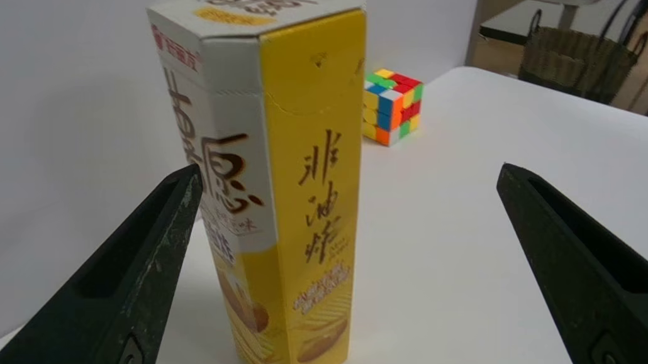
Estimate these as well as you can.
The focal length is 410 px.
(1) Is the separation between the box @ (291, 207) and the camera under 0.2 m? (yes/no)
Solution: Yes.
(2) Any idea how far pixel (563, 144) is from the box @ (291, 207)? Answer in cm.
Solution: That's roughly 43 cm.
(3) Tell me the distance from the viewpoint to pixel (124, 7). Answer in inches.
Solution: 10 in from the camera.
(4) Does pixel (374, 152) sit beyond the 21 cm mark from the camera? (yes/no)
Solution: Yes.
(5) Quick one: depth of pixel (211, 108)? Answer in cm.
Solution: Looks like 12 cm.
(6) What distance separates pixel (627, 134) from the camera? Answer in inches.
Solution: The camera is 19 in from pixel (627, 134).
